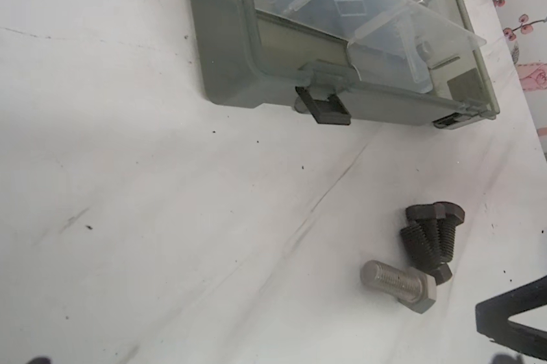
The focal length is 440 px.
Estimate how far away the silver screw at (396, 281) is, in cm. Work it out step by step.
True size ≈ 5.1 cm
Endpoints: (363, 265), (434, 299)
Size in pixels = √((434 - 363)² + (299 - 265)²) = 79 px
Distance = focal length · true size / size in pixels = 440 · 5.1 / 79 = 28.4 cm
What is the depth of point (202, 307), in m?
0.19
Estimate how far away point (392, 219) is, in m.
0.31
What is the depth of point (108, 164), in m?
0.18
